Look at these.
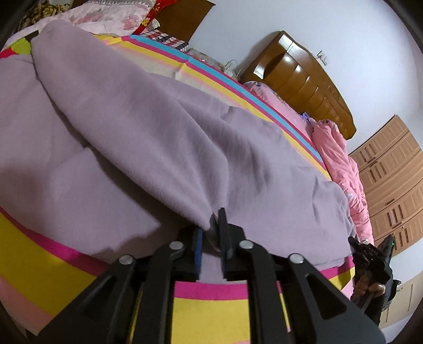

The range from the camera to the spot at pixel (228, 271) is 7 centimetres.
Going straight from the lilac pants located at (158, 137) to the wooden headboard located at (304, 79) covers 169 centimetres.
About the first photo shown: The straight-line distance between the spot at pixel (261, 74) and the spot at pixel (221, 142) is 143 centimetres.
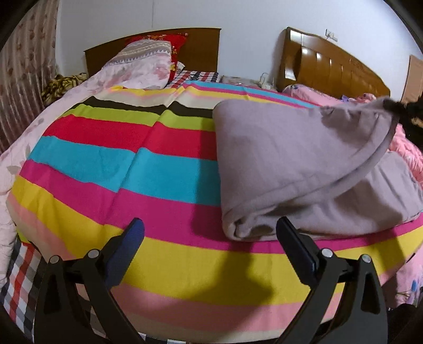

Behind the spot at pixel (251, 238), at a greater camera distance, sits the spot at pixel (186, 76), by 103 centimetres.
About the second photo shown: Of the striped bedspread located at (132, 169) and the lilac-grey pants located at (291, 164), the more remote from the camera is the striped bedspread.
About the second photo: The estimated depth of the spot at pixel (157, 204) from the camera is 15 centimetres.
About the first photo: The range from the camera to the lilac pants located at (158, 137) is 13 centimetres.
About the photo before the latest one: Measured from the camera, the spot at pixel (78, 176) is 9 centimetres away.
